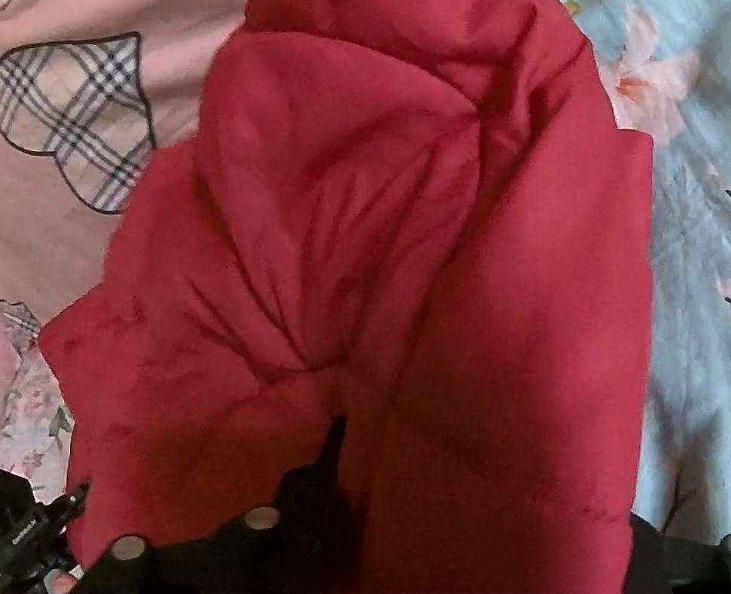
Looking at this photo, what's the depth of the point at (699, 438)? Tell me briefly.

Estimated at 10.2 cm.

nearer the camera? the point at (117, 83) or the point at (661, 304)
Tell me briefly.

The point at (661, 304) is the nearer one.

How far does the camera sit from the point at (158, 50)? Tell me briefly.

Approximately 27.0 cm.

